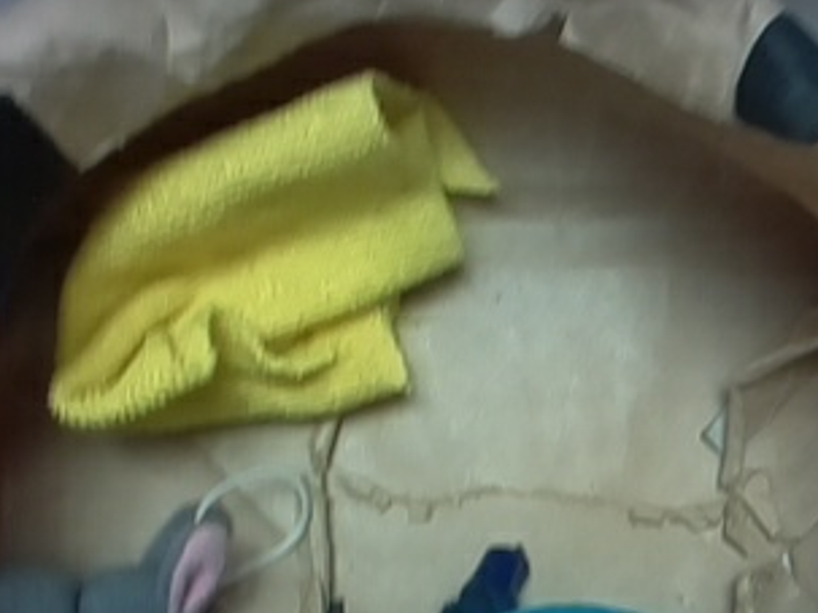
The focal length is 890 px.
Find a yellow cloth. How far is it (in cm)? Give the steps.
Location: (233, 290)
Edges: (56, 377), (492, 182)
Span in pixels = sqrt((492 - 56)^2 + (377 - 182)^2) = 478 px
Actual span: about 11.4 cm
Distance from the camera = focal length * actual span / span in pixels = 890 * 11.4 / 478 = 21.2 cm
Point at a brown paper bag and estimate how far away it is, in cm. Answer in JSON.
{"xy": [762, 371], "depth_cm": 23.6}
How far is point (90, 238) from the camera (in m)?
0.192
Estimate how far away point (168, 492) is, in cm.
23.3
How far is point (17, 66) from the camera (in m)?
0.144
